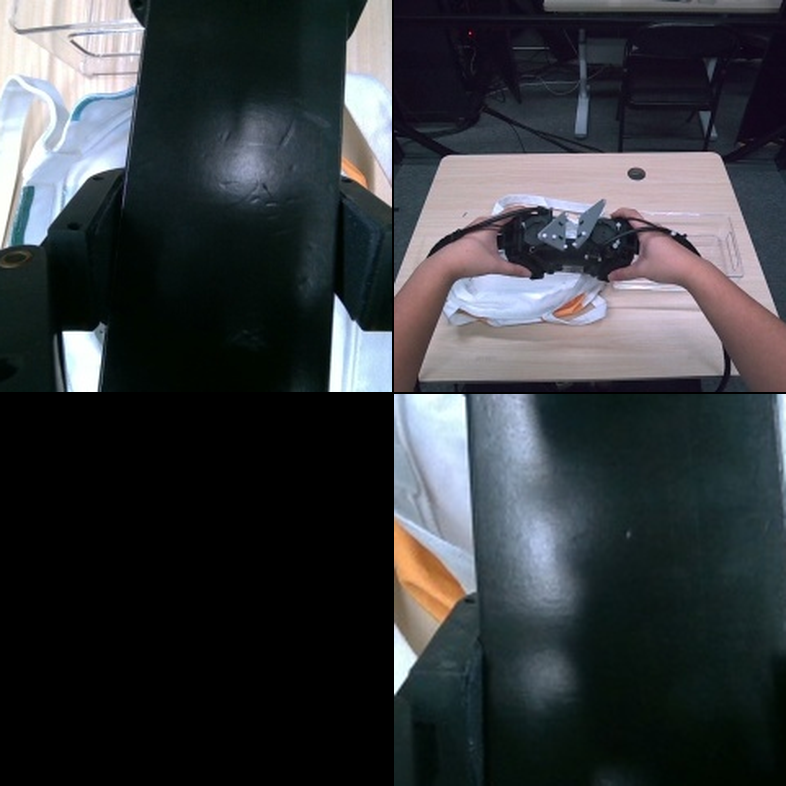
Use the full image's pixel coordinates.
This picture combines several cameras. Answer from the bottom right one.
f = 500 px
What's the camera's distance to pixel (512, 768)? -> 7.7 cm
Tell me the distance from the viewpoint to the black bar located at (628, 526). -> 7.7 cm
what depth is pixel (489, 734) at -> 7.7 cm
